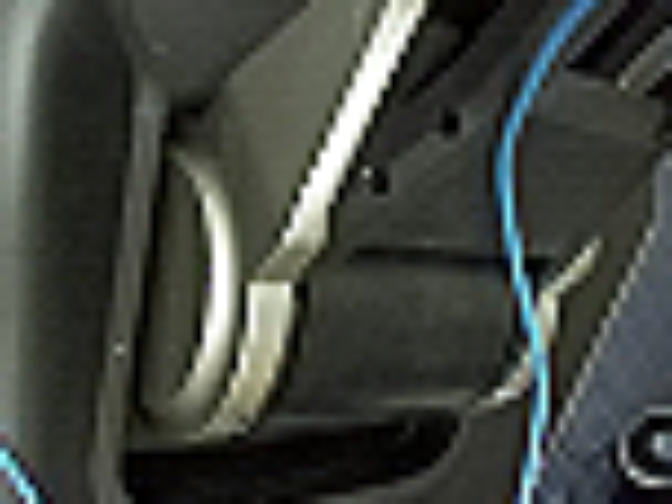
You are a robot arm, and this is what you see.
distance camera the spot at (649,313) 1176 millimetres
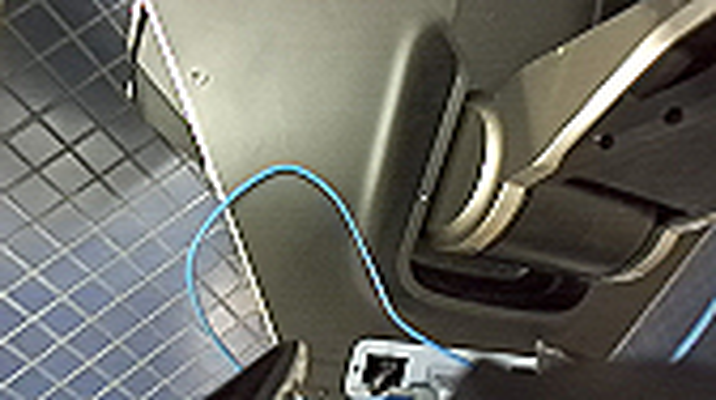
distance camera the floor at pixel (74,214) 564 millimetres
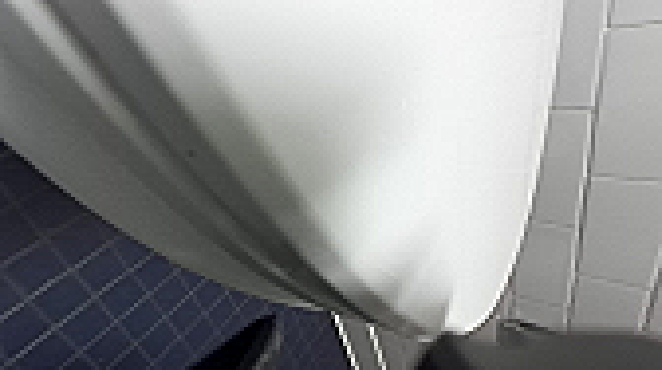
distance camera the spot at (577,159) 398 millimetres
